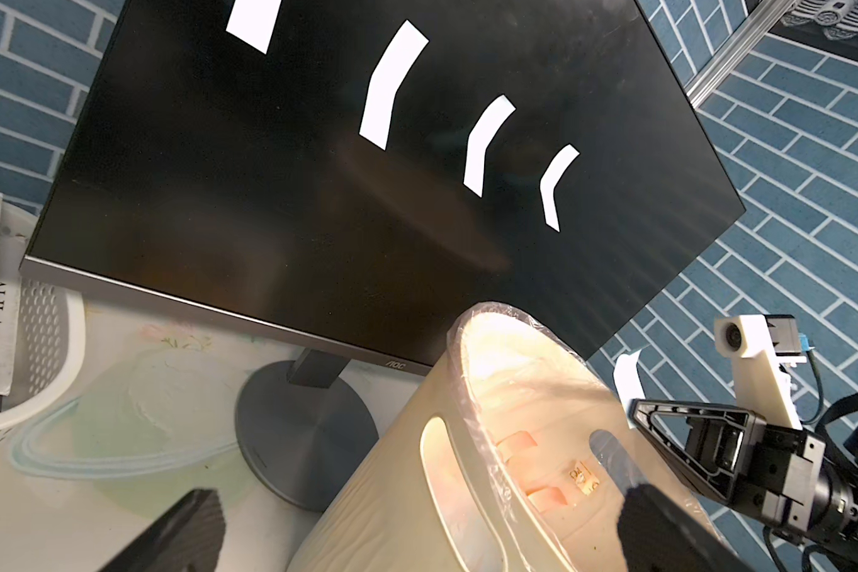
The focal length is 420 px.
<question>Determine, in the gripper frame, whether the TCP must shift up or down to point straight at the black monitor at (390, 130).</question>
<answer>Up</answer>
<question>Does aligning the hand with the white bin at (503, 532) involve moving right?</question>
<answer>Yes</answer>
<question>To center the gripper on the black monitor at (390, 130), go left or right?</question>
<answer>Left</answer>
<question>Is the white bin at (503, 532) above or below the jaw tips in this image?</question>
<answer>Below</answer>
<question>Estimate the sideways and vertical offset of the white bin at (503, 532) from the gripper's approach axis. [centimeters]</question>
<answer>Right: 4.3 cm, then down: 13.0 cm</answer>
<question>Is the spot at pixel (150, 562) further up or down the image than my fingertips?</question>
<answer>Down</answer>
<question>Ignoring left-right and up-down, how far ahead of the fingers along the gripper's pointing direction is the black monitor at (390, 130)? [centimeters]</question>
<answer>About 23.7 cm</answer>
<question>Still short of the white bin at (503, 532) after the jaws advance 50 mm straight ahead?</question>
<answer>Yes</answer>
